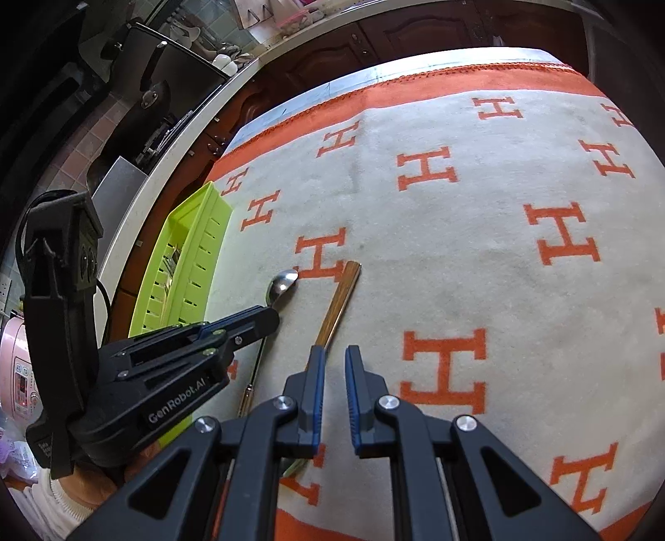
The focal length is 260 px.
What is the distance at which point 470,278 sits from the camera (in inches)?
4.97

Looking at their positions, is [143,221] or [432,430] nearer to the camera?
[432,430]

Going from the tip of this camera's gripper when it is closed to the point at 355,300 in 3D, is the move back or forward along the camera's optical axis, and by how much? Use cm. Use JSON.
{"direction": "forward", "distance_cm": 2.8}

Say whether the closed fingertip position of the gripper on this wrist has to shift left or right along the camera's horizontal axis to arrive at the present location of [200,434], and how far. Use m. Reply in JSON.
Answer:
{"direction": "left", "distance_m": 0.040}

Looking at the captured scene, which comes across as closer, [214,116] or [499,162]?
[499,162]

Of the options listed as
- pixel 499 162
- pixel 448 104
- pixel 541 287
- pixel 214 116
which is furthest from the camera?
pixel 214 116

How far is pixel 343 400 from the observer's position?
13.4cm

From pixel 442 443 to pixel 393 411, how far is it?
19mm

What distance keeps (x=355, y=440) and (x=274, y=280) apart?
0.461 feet

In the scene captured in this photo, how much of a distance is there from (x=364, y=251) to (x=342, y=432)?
11.4 cm

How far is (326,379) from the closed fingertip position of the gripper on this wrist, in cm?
2.5

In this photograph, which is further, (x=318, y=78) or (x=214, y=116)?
(x=318, y=78)

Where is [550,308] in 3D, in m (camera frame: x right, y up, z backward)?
(0.113, -0.011, -0.096)

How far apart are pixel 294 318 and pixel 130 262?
1.277 feet

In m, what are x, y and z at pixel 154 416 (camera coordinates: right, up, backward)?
(-0.068, -0.049, -0.069)

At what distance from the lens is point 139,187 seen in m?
0.38

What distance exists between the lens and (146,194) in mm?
354

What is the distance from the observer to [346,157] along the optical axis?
0.22 m

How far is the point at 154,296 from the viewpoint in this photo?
0.27 metres

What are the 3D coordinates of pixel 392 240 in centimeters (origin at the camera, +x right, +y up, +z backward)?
(3.8, 3.0, -16.1)

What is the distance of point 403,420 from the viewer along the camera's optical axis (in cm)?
6.9

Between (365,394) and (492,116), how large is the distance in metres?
0.24

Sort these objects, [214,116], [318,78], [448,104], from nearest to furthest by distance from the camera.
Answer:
[448,104] < [214,116] < [318,78]

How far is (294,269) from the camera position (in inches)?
7.63

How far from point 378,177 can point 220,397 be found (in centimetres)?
22.1

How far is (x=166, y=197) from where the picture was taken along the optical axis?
1.341 feet

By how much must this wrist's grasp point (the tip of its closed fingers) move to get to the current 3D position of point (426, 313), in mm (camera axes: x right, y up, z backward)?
(50, 22, -3)
